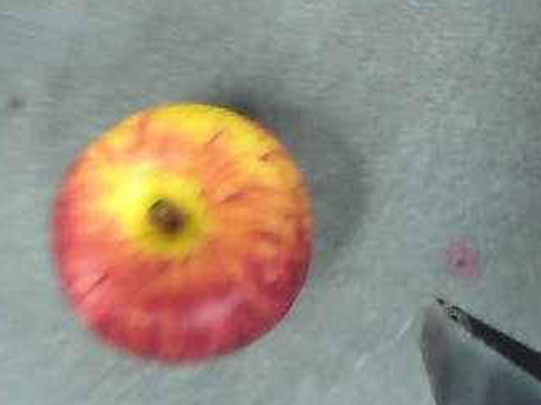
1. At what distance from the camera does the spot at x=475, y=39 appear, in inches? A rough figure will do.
The spot at x=475, y=39 sits about 10 inches away.
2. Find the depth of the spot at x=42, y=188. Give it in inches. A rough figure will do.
I'd estimate 10 inches.
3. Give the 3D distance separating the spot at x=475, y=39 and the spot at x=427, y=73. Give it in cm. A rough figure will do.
Roughly 2 centimeters in a straight line.
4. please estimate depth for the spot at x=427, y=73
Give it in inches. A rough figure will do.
Depth: 10 inches.
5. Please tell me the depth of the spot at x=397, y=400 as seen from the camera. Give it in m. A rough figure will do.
Around 0.24 meters.
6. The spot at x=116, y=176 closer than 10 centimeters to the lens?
no
